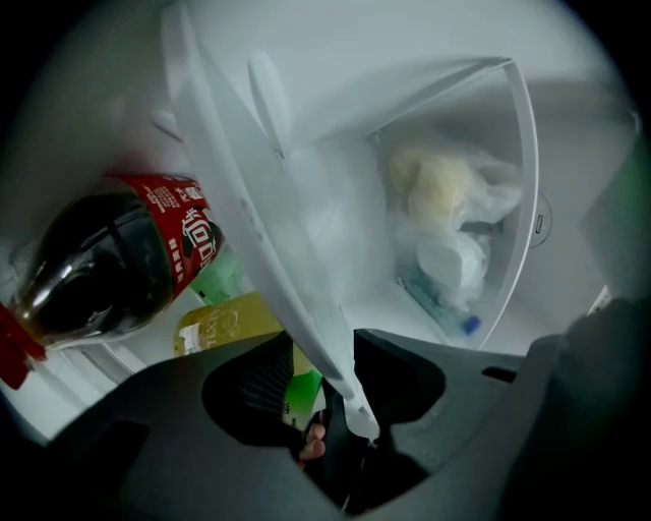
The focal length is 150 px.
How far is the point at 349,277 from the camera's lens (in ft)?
1.299

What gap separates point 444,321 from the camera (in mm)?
263

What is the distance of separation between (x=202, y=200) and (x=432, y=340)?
420 mm

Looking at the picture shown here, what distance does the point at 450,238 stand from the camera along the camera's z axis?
194 mm

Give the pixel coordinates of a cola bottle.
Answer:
[112,265]

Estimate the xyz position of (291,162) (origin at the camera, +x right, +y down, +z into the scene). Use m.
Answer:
(-0.064, -0.181, 0.256)

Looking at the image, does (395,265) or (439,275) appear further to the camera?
(395,265)

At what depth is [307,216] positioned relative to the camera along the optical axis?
1.012 ft

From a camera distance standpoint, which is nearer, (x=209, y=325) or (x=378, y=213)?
(x=209, y=325)

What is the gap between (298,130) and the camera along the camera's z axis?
0.541 ft

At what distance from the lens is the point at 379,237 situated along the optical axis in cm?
36.7

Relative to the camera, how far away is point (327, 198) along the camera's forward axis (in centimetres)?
30.2

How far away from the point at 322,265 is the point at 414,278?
223 mm

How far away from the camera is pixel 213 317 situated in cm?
12.4

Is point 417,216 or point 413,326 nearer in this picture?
point 417,216

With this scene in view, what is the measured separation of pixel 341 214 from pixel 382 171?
0.427 ft

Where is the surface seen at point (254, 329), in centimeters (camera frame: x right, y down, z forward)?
(-5.7, 5.6, 11.0)

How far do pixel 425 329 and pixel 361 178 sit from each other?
354 mm
